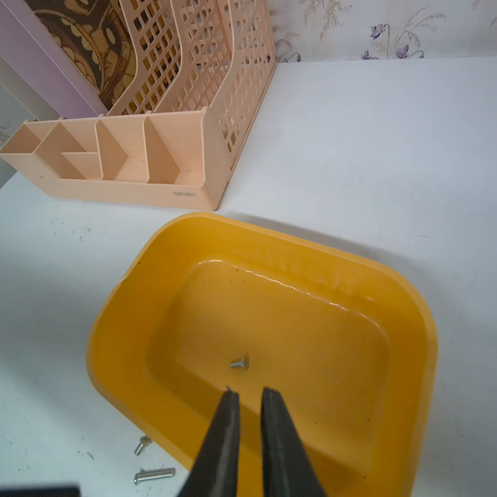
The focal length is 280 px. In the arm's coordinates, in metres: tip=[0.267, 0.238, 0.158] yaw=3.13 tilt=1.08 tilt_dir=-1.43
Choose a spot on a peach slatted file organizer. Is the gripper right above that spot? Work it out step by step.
Peach slatted file organizer: at (158, 152)
Spot straight below the gripper: (296, 430)
Error right in the image ≈ -0.146 m
Error up in the image ≈ 0.286 m
Image right, in the arm's axes = (cos(yaw), sin(yaw)) = (cos(3.13), sin(3.13)) = (-1.000, 0.012)
Image up, in the arm's axes = (-sin(yaw), cos(yaw)) = (-0.012, -1.000)
Move = error right * image right + error up * image up = -0.146 * (-1.000, 0.012) + 0.286 * (-0.012, -1.000) = (0.143, -0.288) m
New position = tip + move = (0.267, 0.238) + (0.143, -0.288) = (0.410, -0.050) m
Distance to move = sqrt(0.143^2 + (-0.288)^2) = 0.322 m
Lined up (within 0.02 m)? 0.322 >= 0.02, so no
